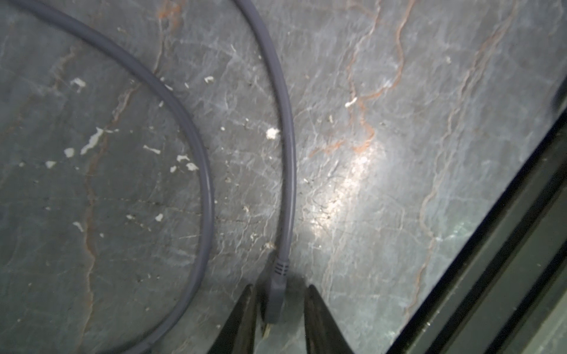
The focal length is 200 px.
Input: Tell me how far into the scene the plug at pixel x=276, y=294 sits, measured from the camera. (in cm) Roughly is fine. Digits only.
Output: 9
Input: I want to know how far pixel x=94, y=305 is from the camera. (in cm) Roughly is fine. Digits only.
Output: 9
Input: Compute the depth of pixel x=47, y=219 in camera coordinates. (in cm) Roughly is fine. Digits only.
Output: 9
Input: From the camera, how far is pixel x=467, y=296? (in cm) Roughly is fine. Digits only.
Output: 11
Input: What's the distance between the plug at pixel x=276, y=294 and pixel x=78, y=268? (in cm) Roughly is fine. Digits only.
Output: 9
